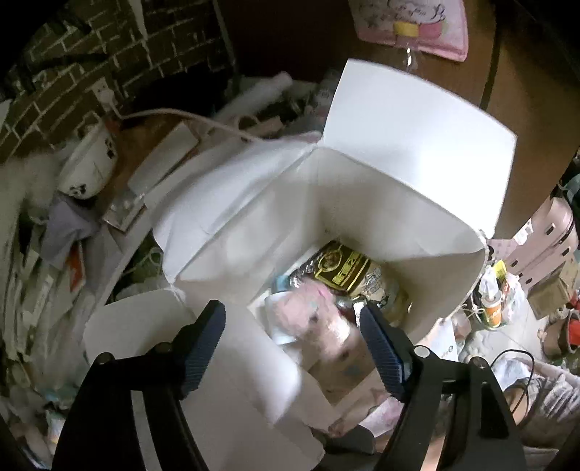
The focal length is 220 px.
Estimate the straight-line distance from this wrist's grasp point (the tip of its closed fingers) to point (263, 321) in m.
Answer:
0.116

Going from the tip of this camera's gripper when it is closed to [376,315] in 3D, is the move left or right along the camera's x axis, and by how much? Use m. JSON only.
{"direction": "right", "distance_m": 0.040}

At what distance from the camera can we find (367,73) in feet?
0.354

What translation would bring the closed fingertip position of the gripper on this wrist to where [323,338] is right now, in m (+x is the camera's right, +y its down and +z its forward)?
(0.033, 0.052, 0.067)

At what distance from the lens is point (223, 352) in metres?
0.117

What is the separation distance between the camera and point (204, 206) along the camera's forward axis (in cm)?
15.5

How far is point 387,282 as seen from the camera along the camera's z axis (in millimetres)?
225

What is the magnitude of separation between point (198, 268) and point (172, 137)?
182 millimetres

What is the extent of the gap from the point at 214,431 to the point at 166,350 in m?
0.048

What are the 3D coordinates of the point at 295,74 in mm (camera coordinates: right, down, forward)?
(13, -394, 395)

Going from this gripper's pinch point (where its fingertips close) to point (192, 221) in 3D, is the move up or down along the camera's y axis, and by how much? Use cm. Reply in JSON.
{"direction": "up", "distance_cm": 5.4}

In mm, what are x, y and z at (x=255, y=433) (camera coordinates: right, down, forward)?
(-17, 92, 80)

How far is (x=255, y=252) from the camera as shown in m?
0.192

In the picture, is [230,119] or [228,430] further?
[230,119]

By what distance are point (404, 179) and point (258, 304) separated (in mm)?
192

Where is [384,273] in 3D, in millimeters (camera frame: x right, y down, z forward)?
(105, 29, 230)

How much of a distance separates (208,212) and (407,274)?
203 mm

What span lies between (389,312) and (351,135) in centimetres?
17.3

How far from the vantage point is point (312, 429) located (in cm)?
9.4

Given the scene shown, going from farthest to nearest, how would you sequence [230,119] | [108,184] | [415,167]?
[230,119] > [108,184] > [415,167]

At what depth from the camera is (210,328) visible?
0.287 ft

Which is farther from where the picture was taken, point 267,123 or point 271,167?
point 267,123

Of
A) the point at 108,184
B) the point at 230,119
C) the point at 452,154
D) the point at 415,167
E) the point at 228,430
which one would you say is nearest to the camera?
the point at 228,430

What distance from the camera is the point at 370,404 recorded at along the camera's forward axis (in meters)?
0.092

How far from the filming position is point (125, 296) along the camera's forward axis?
266 millimetres

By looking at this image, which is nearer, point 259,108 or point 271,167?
point 271,167

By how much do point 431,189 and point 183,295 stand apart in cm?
18.2
